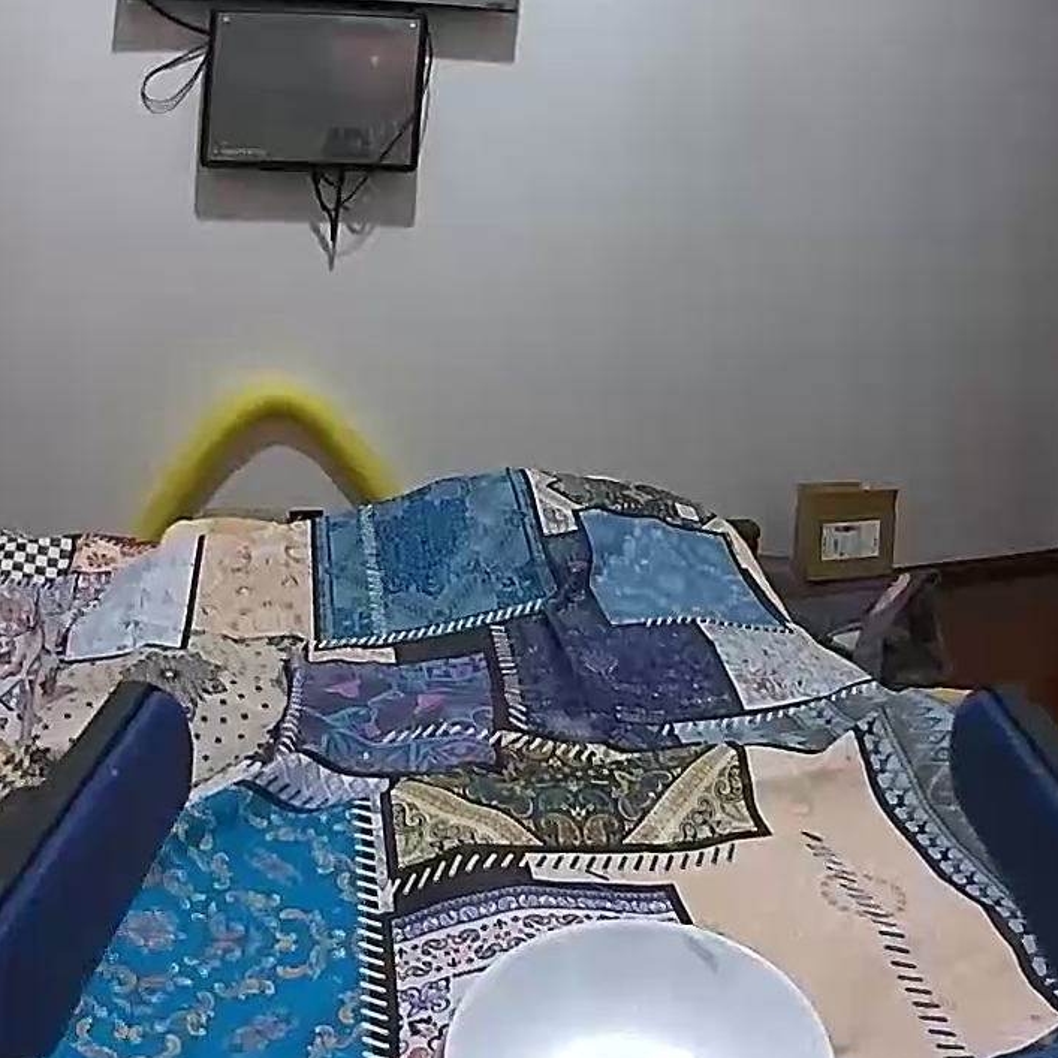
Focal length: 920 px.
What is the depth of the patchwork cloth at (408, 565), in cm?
101.2
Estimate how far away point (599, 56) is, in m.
1.707
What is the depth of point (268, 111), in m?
1.487
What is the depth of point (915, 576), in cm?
177.9
